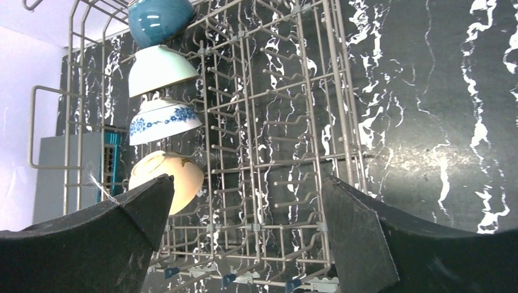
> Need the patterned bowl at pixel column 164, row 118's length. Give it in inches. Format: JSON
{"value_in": 3.7}
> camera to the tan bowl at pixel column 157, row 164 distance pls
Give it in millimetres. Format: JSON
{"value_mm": 380}
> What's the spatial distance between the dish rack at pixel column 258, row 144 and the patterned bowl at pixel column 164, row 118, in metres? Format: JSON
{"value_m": 0.153}
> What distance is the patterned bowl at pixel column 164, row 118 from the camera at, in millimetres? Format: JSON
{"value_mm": 383}
